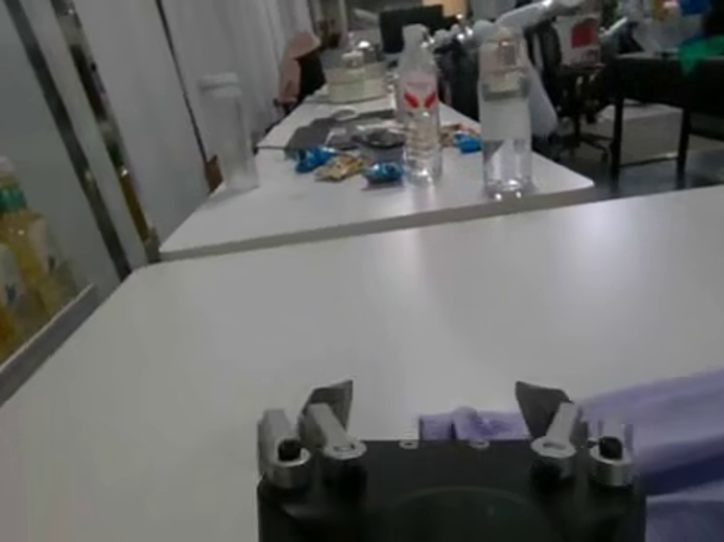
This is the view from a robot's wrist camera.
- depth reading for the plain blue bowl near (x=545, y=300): Not in frame.
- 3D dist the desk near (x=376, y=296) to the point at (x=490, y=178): 31.3 cm.
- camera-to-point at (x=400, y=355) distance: 35.4 cm.
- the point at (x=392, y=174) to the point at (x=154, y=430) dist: 56.6 cm.
